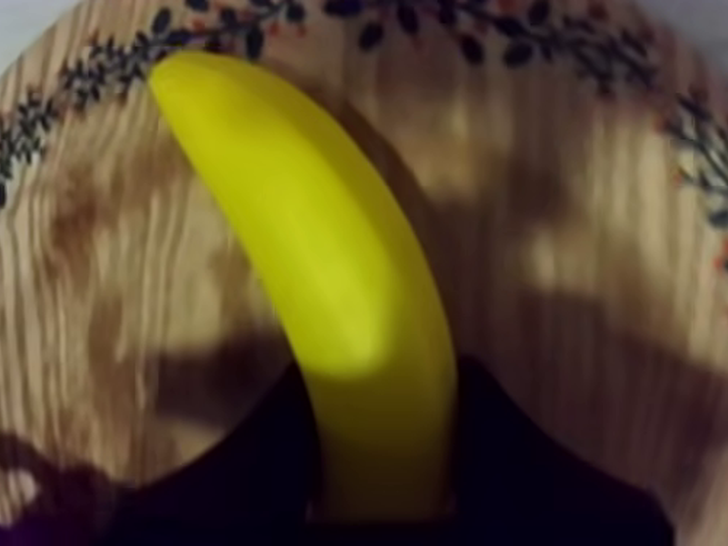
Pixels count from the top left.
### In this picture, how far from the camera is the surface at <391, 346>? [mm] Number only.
103

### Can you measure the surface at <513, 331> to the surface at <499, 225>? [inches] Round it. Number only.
1

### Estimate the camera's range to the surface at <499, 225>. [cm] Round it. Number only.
13

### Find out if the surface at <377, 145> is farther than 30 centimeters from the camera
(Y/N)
N

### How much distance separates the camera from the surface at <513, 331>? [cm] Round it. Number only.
13

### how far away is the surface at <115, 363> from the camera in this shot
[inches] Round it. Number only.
6

